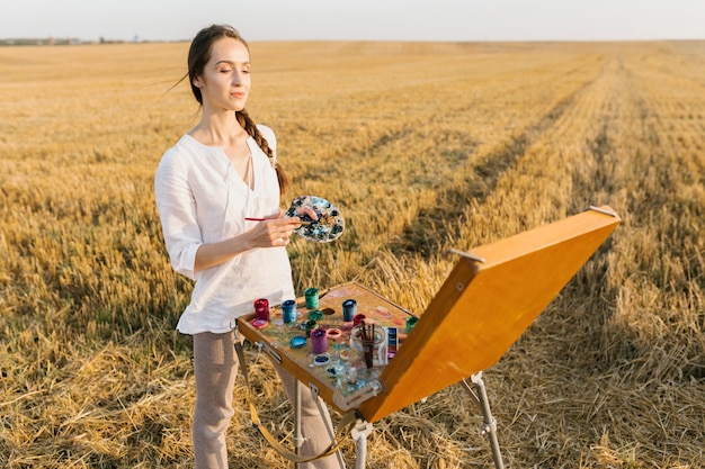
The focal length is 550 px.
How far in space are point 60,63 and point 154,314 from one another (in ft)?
180

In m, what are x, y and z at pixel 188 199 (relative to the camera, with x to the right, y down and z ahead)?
(-0.64, -0.14, 2.13)

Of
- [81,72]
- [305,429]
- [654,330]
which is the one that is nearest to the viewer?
[305,429]

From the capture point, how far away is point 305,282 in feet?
15.5

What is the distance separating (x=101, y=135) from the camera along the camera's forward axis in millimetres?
13781

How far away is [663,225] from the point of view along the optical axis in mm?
5973

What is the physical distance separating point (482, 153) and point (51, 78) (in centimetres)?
3797

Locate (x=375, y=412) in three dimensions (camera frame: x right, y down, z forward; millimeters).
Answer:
(71, 545, 1676)

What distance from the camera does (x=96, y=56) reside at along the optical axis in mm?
56531

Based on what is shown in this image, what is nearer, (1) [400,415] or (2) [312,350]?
(2) [312,350]

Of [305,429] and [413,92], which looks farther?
[413,92]

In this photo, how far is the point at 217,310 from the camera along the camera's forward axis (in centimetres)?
228

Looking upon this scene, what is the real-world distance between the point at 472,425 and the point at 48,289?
3700 millimetres

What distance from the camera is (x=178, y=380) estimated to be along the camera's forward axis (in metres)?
3.52

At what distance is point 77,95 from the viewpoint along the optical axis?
2439 cm

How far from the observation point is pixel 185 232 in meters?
2.16

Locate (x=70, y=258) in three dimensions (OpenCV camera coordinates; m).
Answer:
(-2.69, 0.23, 5.21)

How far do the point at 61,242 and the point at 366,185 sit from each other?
408 centimetres

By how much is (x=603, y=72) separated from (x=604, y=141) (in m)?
30.7

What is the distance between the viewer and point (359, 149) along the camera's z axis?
1151 cm

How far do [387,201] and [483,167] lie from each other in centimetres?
326

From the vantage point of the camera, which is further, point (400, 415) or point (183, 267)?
point (400, 415)

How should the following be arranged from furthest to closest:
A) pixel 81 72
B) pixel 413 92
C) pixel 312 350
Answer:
1. pixel 81 72
2. pixel 413 92
3. pixel 312 350
